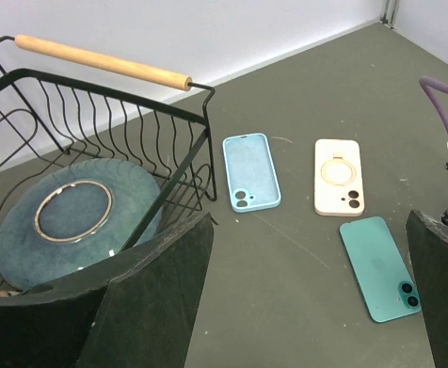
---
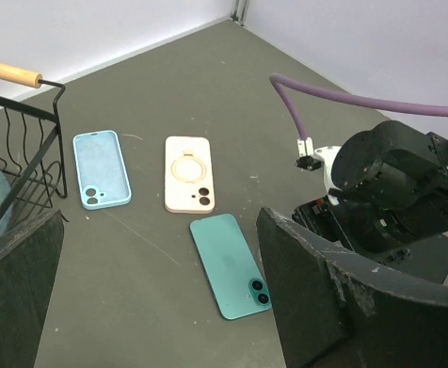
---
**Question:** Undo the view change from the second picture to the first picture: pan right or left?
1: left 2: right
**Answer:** 2: right

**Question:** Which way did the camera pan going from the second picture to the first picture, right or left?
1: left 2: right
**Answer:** 1: left

